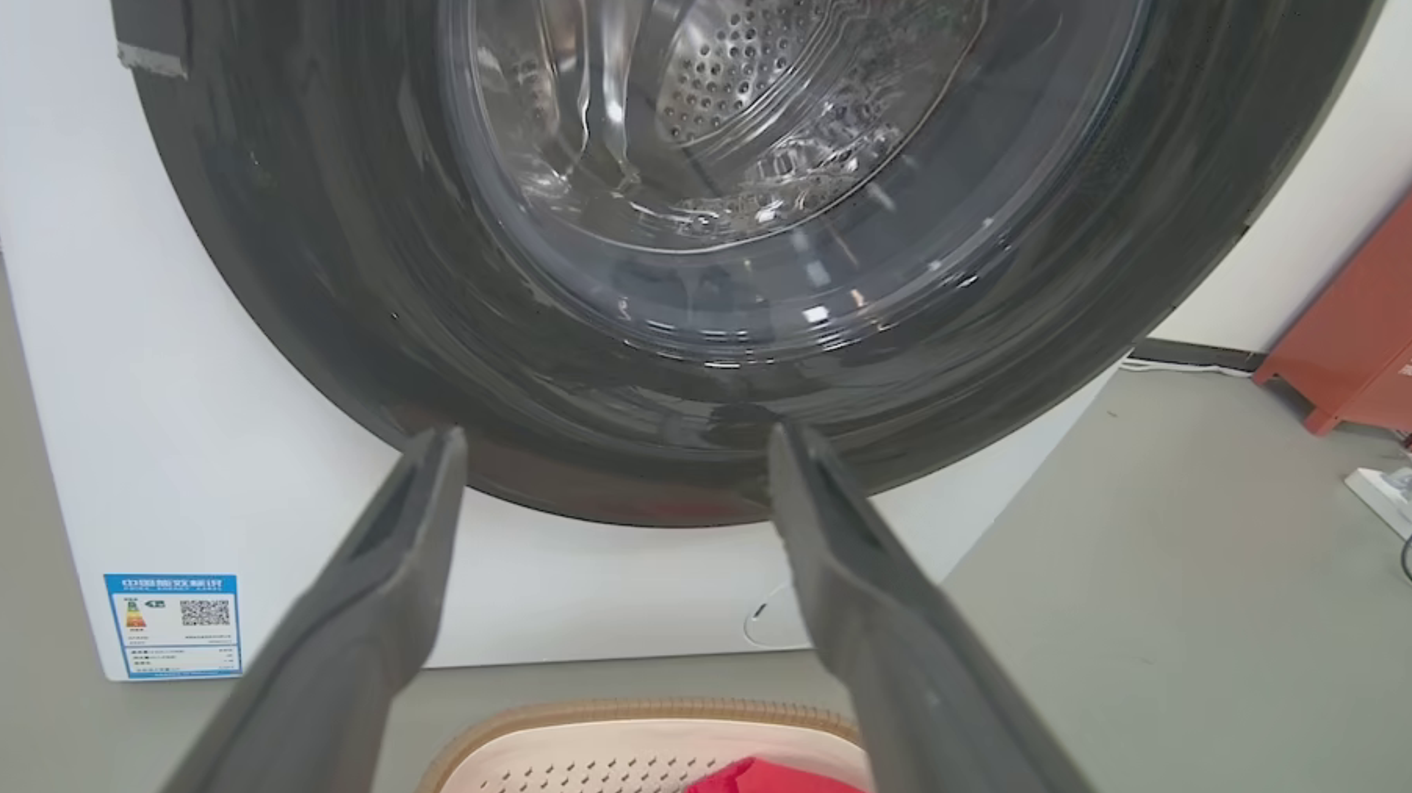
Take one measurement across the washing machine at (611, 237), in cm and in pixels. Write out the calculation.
True size ≈ 55.0 cm
Endpoints: (3, 237), (1235, 237)
Size in pixels = 1235 - 3 = 1232 px
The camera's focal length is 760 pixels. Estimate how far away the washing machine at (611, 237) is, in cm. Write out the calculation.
Distance from the camera = focal length · true size / size in pixels = 760 · 55.0 / 1232 = 33.9 cm
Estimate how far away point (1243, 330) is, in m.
1.166
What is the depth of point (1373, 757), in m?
0.681
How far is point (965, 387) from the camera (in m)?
0.406
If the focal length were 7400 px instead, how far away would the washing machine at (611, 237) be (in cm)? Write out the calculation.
Distance from the camera = focal length · true size / size in pixels = 7400 · 55.0 / 1232 = 330.4 cm
